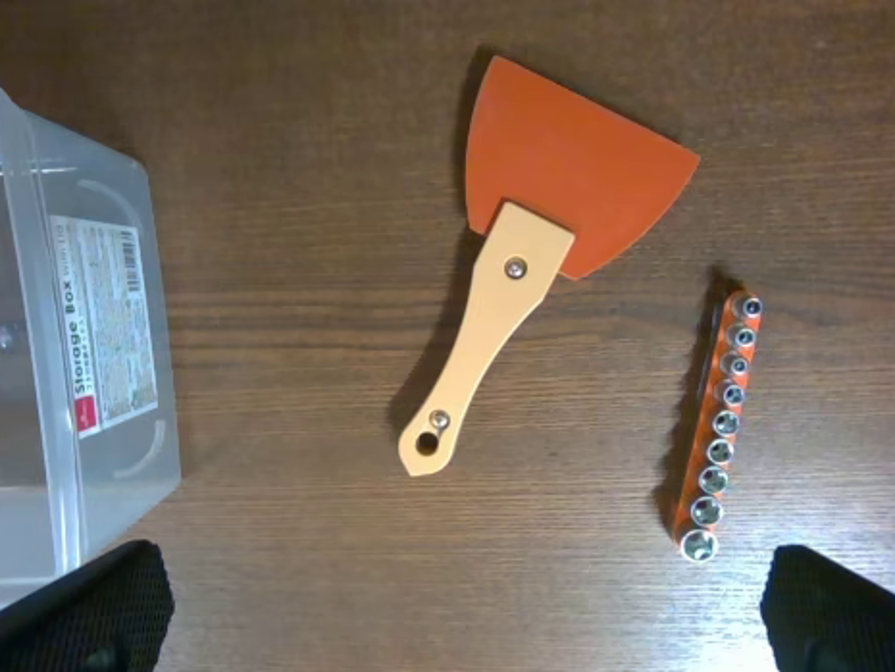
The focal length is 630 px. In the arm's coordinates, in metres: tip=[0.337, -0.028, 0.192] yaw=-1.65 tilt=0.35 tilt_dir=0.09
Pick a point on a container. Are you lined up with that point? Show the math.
Container: at (14, 441)
Going straight down, the gripper lands at: (488, 381)
Gap right in the picture ≈ -0.243 m
Gap up in the picture ≈ -0.036 m
Picture right, in the arm's axes = (cos(yaw), sin(yaw)) = (cos(-1.65), sin(-1.65)) = (-0.079, -0.997)
Picture up, in the arm's axes = (-sin(yaw), cos(yaw)) = (0.997, -0.079)
Move = gap right × picture right + gap up × picture up = -0.243 × (-0.079, -0.997) + (-0.036) × (0.997, -0.079) = (-0.017, 0.245) m
Target = tip + move = (0.337, -0.028) + (-0.017, 0.245) = (0.320, 0.217) m
Length of the move = √((-0.017)² + 0.245²) = 0.246 m
Lined up (within 0.02 m)? 0.246 ≥ 0.02, so no
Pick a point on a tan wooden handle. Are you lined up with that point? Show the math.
Tan wooden handle: at (528, 243)
Going straight down, the gripper lands at: (488, 381)
Gap right in the picture ≈ 0.017 m
Gap up in the picture ≈ 0.064 m
Picture right, in the arm's axes = (cos(yaw), sin(yaw)) = (cos(-1.65), sin(-1.65)) = (-0.079, -0.997)
Picture up, in the arm's axes = (-sin(yaw), cos(yaw)) = (0.997, -0.079)
Move = gap right × picture right + gap up × picture up = 0.017 × (-0.079, -0.997) + 0.064 × (0.997, -0.079) = (0.062, -0.022) m
Target = tip + move = (0.337, -0.028) + (0.062, -0.022) = (0.399, -0.050) m
Length of the move = √(0.062² + (-0.022)²) = 0.066 m
Lined up (within 0.02 m)? 0.066 ≥ 0.02, so no
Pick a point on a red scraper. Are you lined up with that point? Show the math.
Red scraper: at (578, 176)
Going straight down, the gripper lands at: (488, 381)
Gap right in the picture ≈ 0.038 m
Gap up in the picture ≈ 0.092 m
Picture right, in the arm's axes = (cos(yaw), sin(yaw)) = (cos(-1.65), sin(-1.65)) = (-0.079, -0.997)
Picture up, in the arm's axes = (-sin(yaw), cos(yaw)) = (0.997, -0.079)
Move = gap right × picture right + gap up × picture up = 0.038 × (-0.079, -0.997) + 0.092 × (0.997, -0.079) = (0.089, -0.045) m
Target = tip + move = (0.337, -0.028) + (0.089, -0.045) = (0.426, -0.073) m
Length of the move = √(0.089² + (-0.045)²) = 0.100 m
Lined up (within 0.02 m)? 0.100 ≥ 0.02, so no
